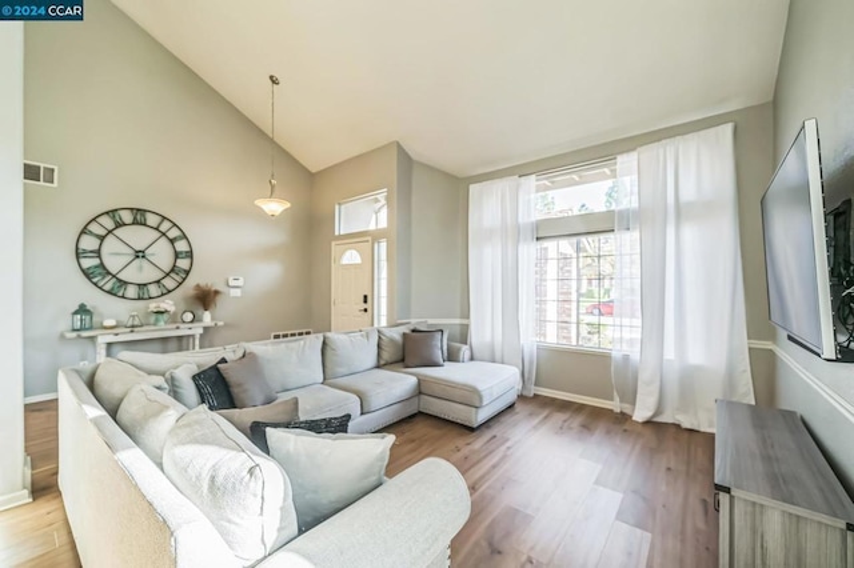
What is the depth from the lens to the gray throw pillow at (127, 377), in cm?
162.1
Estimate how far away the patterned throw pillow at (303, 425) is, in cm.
123.7
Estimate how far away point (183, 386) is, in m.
1.89
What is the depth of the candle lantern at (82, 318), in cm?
367.0
